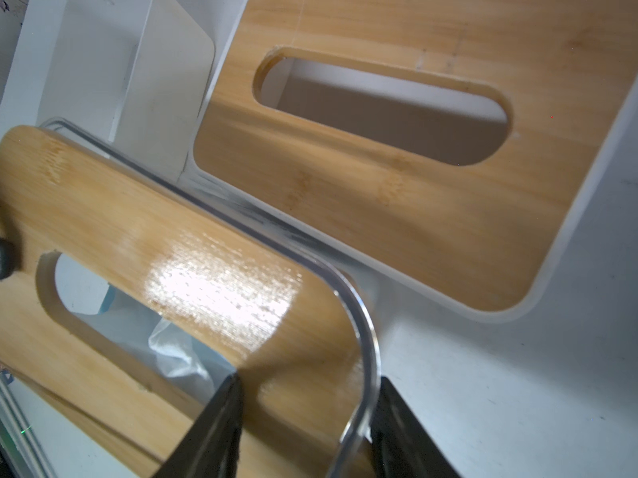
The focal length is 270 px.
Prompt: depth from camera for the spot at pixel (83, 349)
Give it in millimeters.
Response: 101 mm

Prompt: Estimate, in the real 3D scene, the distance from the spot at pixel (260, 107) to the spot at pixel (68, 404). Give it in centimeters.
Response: 15.3 cm

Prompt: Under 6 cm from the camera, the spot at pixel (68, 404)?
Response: no

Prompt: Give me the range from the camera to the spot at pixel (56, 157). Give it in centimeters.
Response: 9.8 cm

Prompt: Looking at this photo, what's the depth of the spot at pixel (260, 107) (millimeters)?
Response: 137 mm

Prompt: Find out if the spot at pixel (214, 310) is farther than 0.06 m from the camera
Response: yes

